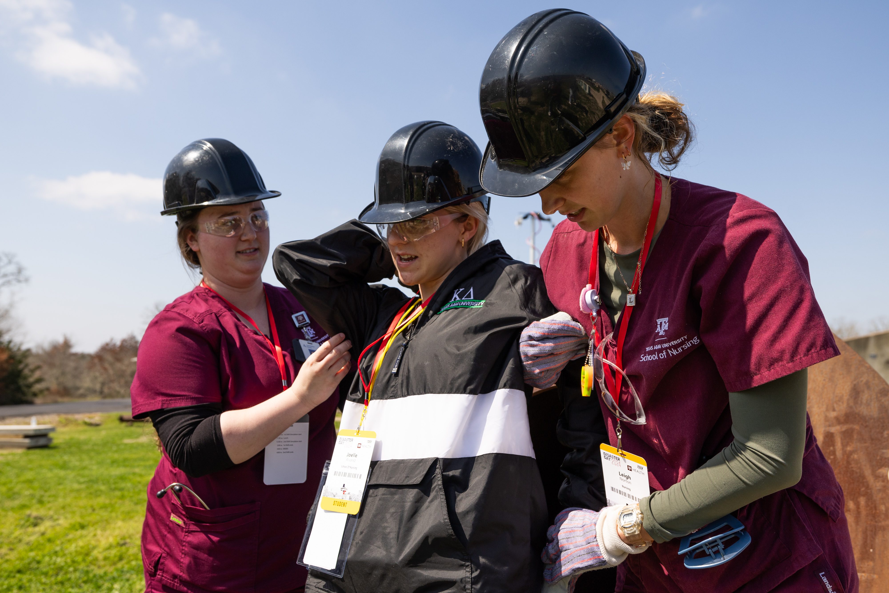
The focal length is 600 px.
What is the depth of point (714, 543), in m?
1.430
